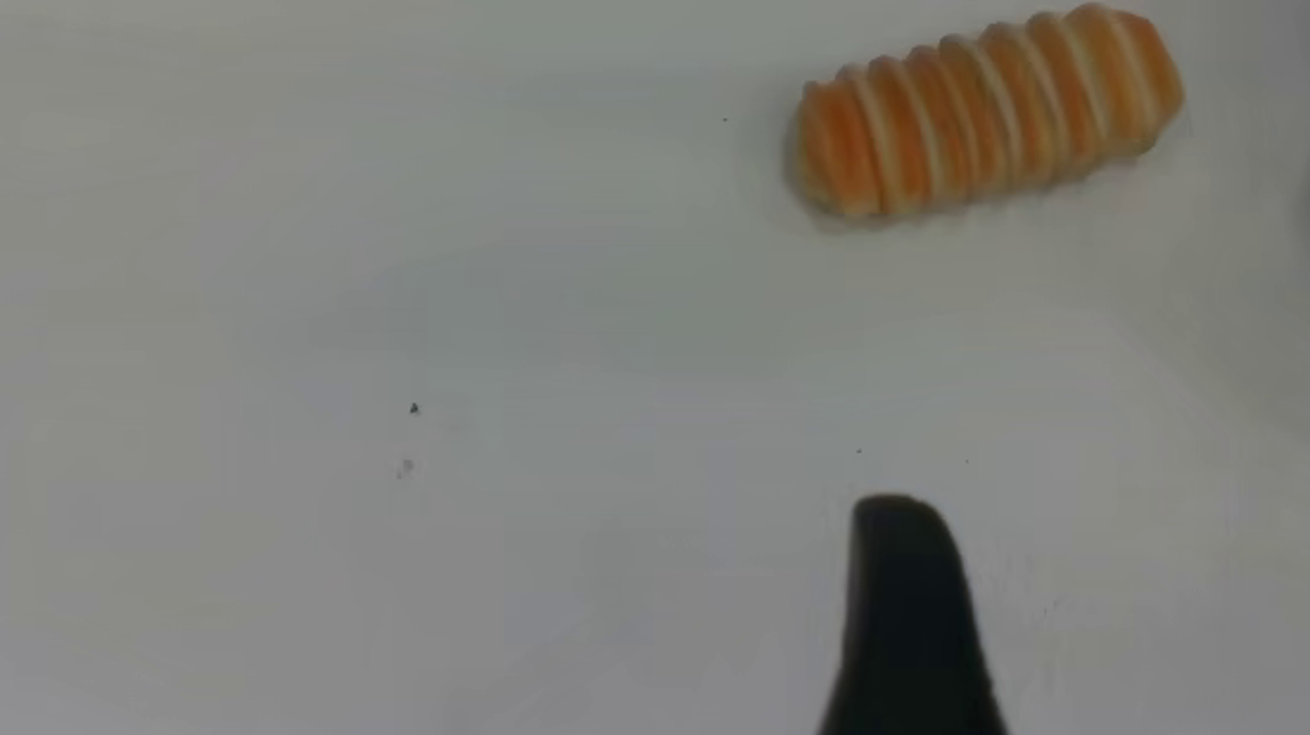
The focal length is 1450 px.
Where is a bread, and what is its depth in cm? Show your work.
Location: (1021, 107)
Opposite edges: (793, 154), (1175, 70)
Size in the image = √((1175 − 793)² + (154 − 70)²) = 391 px
True size ≈ 14.6 cm
Depth = focal length × true size / size in the image = 1450 × 14.6 / 391 = 54.1 cm
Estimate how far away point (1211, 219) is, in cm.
54.8
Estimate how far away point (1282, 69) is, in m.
0.581
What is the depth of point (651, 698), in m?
0.461
